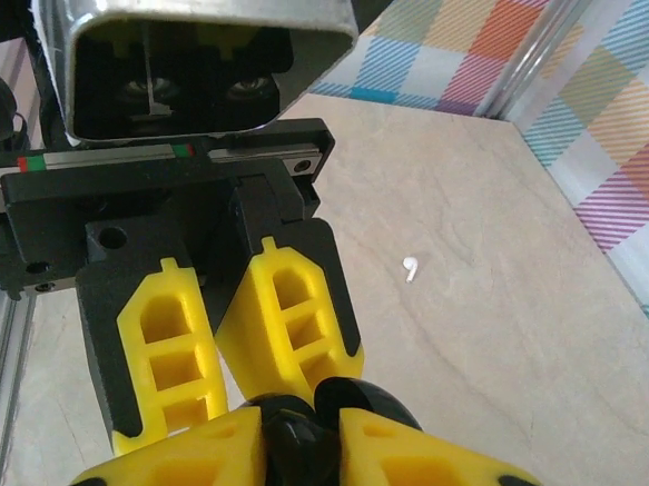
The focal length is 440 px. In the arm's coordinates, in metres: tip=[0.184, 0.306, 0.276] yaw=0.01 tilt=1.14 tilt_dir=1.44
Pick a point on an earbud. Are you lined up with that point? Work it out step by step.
Earbud: pixel (411, 265)
Spot straight below the gripper: (299, 433)
Error right in the picture ≈ 0.214 m
Error up in the picture ≈ 0.282 m
Picture right, in the arm's axes = (cos(yaw), sin(yaw)) = (cos(0.01), sin(0.01)) = (1.000, 0.010)
Picture up, in the arm's axes = (-sin(yaw), cos(yaw)) = (-0.010, 1.000)
Move = error right × picture right + error up × picture up = 0.214 × (1.000, 0.010) + 0.282 × (-0.010, 1.000) = (0.211, 0.284) m
Target = tip + move = (0.184, 0.306) + (0.211, 0.284) = (0.395, 0.590) m
Distance to move = √(0.211² + 0.284²) = 0.354 m
Lined up (within 0.02 m)? 0.354 ≥ 0.02, so no
